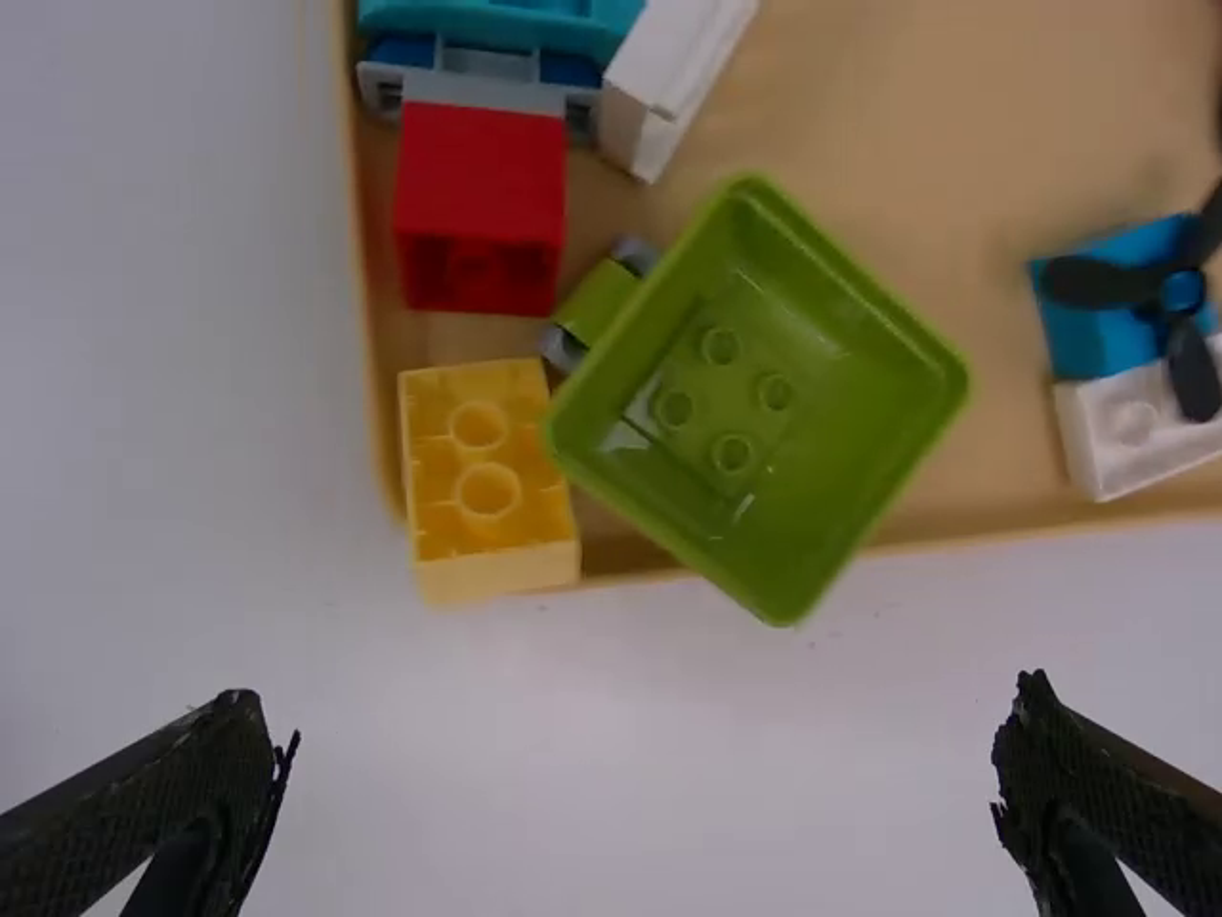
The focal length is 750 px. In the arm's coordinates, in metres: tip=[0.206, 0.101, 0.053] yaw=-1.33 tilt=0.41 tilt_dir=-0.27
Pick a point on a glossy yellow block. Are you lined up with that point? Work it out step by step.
Glossy yellow block: pixel (491, 461)
Going straight down, the gripper lands at: (569, 600)
Error right in the picture ≈ -0.014 m
Error up in the picture ≈ 0.029 m
Picture right, in the arm's axes = (cos(yaw), sin(yaw)) = (cos(-1.33), sin(-1.33)) = (0.238, -0.971)
Picture up, in the arm's axes = (-sin(yaw), cos(yaw)) = (0.971, 0.238)
Move = error right × picture right + error up × picture up = -0.014 × (0.238, -0.971) + 0.029 × (0.971, 0.238) = (0.025, 0.020) m
New position = tip + move = (0.206, 0.101) + (0.025, 0.020) = (0.231, 0.121) m
Distance to move = √(0.025² + 0.020²) = 0.032 m
Lined up (within 0.02 m)? 0.032 ≥ 0.02, so no
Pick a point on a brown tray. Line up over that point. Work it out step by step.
Brown tray: pixel (993, 115)
Going straight down, the gripper lands at: (569, 600)
Error right in the picture ≈ 0.114 m
Error up in the picture ≈ 0.113 m
Picture right, in the arm's axes = (cos(yaw), sin(yaw)) = (cos(-1.33), sin(-1.33)) = (0.238, -0.971)
Picture up, in the arm's axes = (-sin(yaw), cos(yaw)) = (0.971, 0.238)
Move = error right × picture right + error up × picture up = 0.114 × (0.238, -0.971) + 0.113 × (0.971, 0.238) = (0.137, -0.084) m
New position = tip + move = (0.206, 0.101) + (0.137, -0.084) = (0.343, 0.017) m
Distance to move = √(0.137² + (-0.084)²) = 0.161 m
Already lined up (within 0.02 m)? 0.161 ≥ 0.02, so no
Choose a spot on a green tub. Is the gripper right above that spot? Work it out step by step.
Green tub: pixel (755, 402)
Going straight down, the gripper lands at: (569, 600)
Error right in the picture ≈ 0.043 m
Error up in the picture ≈ 0.041 m
Picture right, in the arm's axes = (cos(yaw), sin(yaw)) = (cos(-1.33), sin(-1.33)) = (0.238, -0.971)
Picture up, in the arm's axes = (-sin(yaw), cos(yaw)) = (0.971, 0.238)
Move = error right × picture right + error up × picture up = 0.043 × (0.238, -0.971) + 0.041 × (0.971, 0.238) = (0.050, -0.032) m
New position = tip + move = (0.206, 0.101) + (0.050, -0.032) = (0.256, 0.069) m
Distance to move = √(0.050² + (-0.032)²) = 0.059 m
Lined up (within 0.02 m)? 0.059 ≥ 0.02, so no
